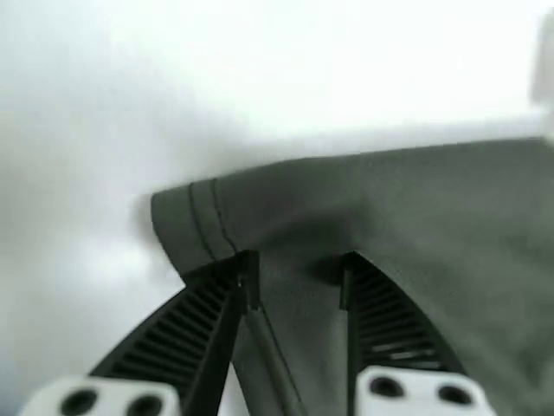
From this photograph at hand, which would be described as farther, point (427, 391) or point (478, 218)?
point (478, 218)

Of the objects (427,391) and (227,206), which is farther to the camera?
(227,206)

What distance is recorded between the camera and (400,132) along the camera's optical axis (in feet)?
0.45

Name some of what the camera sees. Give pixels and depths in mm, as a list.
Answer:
- stitched hem [203, 221]: 137 mm

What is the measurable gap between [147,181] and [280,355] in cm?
8.2

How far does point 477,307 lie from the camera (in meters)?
0.16

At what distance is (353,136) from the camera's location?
0.14 meters

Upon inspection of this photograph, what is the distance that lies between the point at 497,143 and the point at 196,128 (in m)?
0.11

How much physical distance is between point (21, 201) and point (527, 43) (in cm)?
17.5

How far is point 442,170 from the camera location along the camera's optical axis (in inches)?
5.57

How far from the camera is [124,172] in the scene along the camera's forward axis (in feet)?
0.44

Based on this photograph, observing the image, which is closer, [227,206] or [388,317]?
[388,317]

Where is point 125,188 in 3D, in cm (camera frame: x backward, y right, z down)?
(-13.7, -4.9, -0.5)

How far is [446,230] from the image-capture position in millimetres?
146

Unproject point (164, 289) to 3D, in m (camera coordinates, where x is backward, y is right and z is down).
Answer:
(-0.155, -0.040, 0.034)

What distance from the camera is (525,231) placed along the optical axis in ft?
0.49

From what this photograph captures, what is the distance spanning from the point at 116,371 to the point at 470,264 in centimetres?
13.0

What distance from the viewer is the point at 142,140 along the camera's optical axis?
0.13 metres
